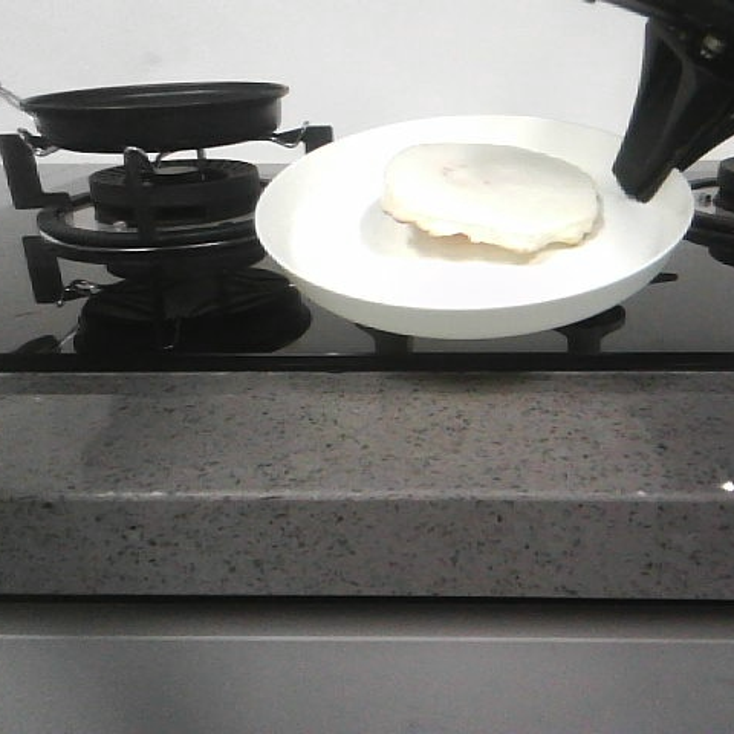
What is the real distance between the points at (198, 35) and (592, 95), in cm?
39.8
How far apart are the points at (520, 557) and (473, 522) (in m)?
0.020
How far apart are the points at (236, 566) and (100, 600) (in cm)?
8.1
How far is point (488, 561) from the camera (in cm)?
24.0
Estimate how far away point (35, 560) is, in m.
0.243
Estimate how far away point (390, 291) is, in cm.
29.6
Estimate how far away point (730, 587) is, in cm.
24.2
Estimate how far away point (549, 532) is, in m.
0.235
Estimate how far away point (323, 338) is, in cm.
86.8
